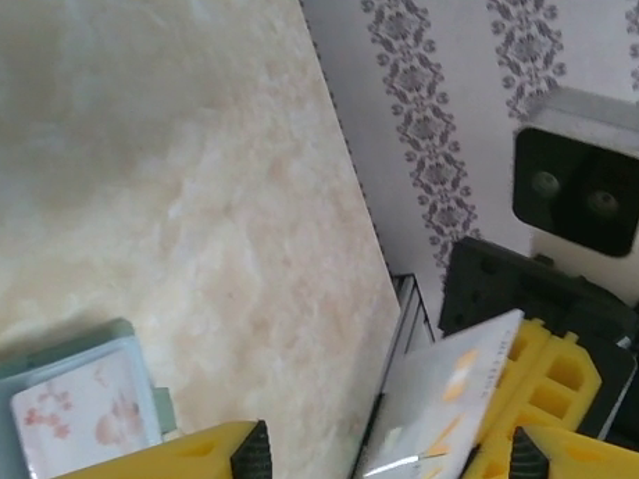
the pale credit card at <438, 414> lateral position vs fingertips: right by 0.4 inches
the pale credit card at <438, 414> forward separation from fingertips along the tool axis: 1.0 inches
